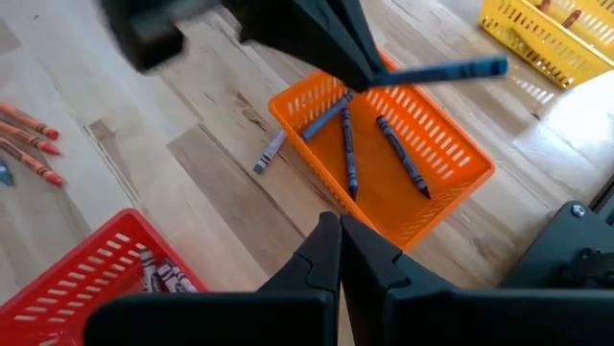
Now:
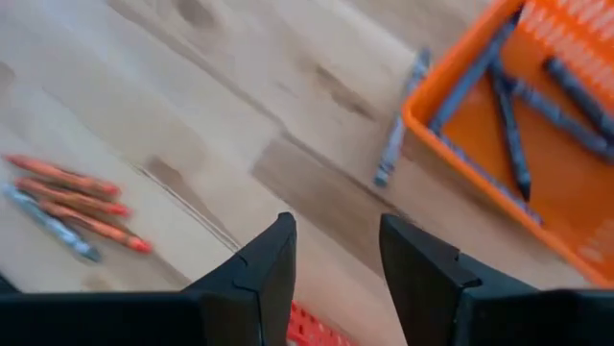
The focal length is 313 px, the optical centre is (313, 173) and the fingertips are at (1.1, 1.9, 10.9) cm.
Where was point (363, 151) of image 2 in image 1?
[252, 148]
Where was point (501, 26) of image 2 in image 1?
[348, 90]
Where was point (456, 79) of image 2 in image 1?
[318, 111]
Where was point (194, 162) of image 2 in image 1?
[128, 131]
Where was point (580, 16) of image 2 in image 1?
[396, 100]
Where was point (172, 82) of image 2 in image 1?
[135, 76]
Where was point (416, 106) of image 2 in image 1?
[281, 104]
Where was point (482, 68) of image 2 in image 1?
[336, 110]
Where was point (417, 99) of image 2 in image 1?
[281, 99]
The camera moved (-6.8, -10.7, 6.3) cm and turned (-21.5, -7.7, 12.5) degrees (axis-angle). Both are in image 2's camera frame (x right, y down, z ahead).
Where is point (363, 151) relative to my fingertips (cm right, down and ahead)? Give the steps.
In image 1: (252, 148)
Lens distortion: small
Without the rotation = (252, 148) rotated by (21.5, 7.7, -12.5) degrees = (273, 34)
Disparity in y = 34 − 151 = -117 px
Pixels from centre = 34 − 173 = -139 px
Depth = (focal length × move down − pixels from centre × move ahead) / disparity = (313 × (-10.7) − (-139) × 6.3) / (-117) = (-3349.1 − (-875.7)) / (-117) = -2473.4 / (-117) = 21.1 cm
Right of the camera = (x − centre x) × depth / focal length = (363 − 313) × 21.1 / 313 = 3.4 cm
Down from the camera = (y − centre y) × depth / focal length = (151 − 173) × 21.1 / 313 = -1.5 cm
Offset = (right, down, depth) − fingertips = (3.4, -1.5, 21.1) − (1.1, 1.9, 10.9) = (2.3, -3.4, 10.2) cm
Between the fingers? no
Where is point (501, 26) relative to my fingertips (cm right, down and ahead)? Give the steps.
In image 1: (348, 90)
Lens distortion: small
Without the rotation = (348, 90) rotated by (21.5, 7.7, -12.5) degrees = (365, -73)
Disparity in x = 365 − 501 = -136 px
Pixels from centre = 365 − 313 = 52 px
Depth = (focal length × move right − pixels from centre × move ahead) / disparity = (313 × (-6.8) − 52 × 6.3) / (-136) = (-2128.4 − 327.6) / (-136) = -2456 / (-136) = 18.1 cm
Right of the camera ≈ 11.0 cm
Down from the camera ≈ -8.6 cm
Offset = (right, down, depth) − fingertips = (11.0, -8.6, 18.1) − (1.1, 1.9, 10.9) = (9.9, -10.5, 7.2) cm
Between the fingers? no
